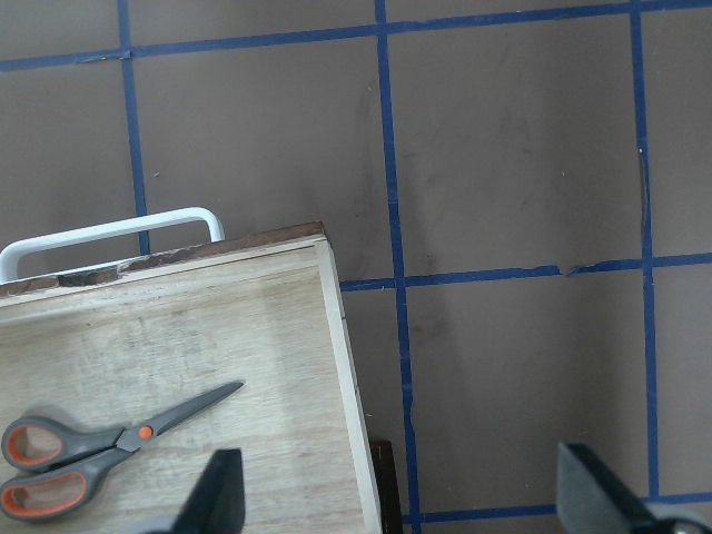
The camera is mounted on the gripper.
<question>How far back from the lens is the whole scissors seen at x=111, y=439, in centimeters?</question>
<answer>About 38 centimeters.</answer>
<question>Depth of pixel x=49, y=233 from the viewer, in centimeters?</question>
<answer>I'd estimate 50 centimeters.</answer>
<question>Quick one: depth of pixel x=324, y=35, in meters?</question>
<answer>About 0.48 meters from the camera.</answer>
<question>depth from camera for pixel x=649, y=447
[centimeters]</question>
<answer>It's 50 centimeters away.</answer>
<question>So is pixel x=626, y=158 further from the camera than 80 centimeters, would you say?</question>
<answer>No</answer>
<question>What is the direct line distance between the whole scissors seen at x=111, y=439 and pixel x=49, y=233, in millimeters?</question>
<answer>About 231 millimeters, straight-line.</answer>
